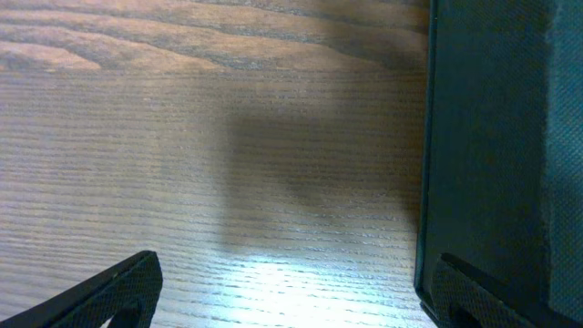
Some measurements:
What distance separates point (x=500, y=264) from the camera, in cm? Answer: I'd estimate 9.0cm.
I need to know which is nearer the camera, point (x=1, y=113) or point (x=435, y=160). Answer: Point (x=435, y=160) is closer to the camera.
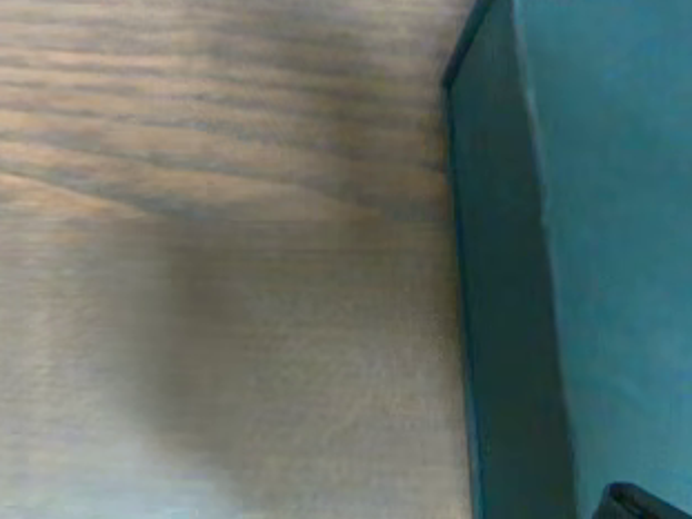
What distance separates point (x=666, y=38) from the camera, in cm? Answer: I'd estimate 20.3cm.
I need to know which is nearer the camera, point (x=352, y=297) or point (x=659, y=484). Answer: Point (x=659, y=484) is closer to the camera.
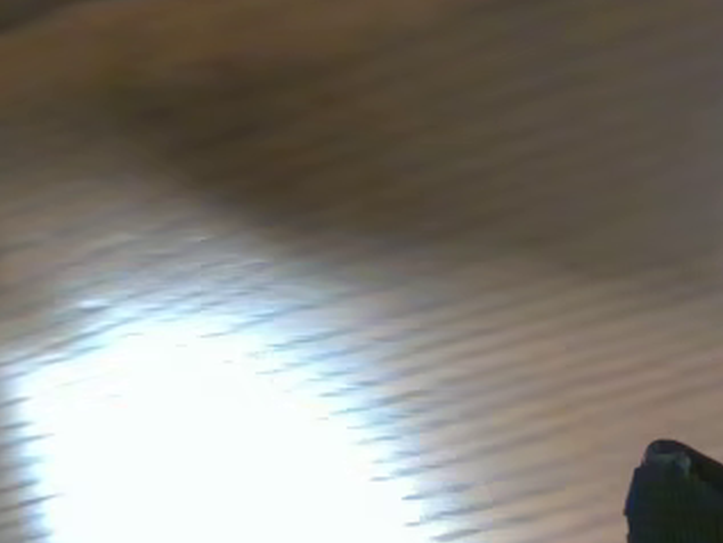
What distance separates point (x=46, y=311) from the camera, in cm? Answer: I'd estimate 12.5cm.
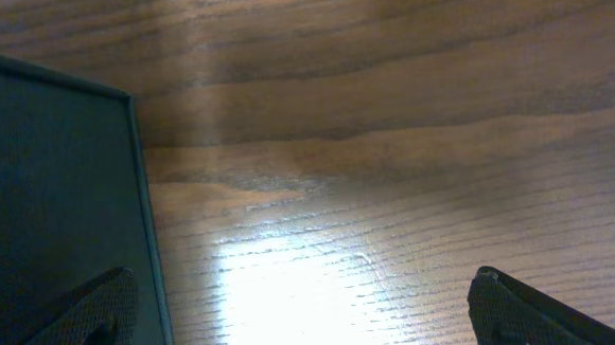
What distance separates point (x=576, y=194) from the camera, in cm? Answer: I'd estimate 13.7cm.
